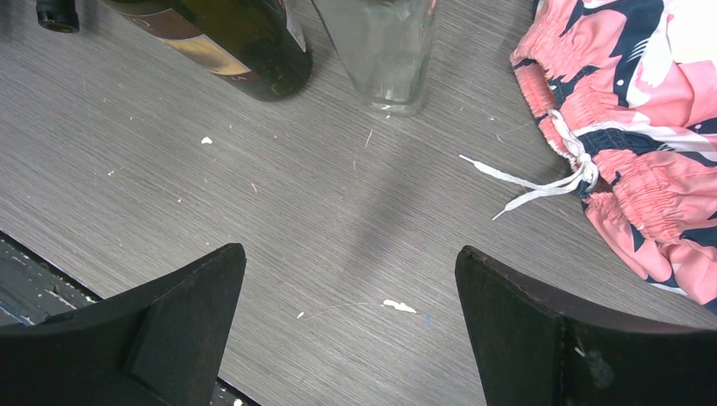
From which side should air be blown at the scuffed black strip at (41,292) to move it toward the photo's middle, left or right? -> Left
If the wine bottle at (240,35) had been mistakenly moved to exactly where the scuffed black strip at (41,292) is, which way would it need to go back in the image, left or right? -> Right
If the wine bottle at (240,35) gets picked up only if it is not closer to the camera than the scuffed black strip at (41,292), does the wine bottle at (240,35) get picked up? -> No
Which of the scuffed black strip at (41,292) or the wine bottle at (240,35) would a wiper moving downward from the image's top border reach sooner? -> The wine bottle
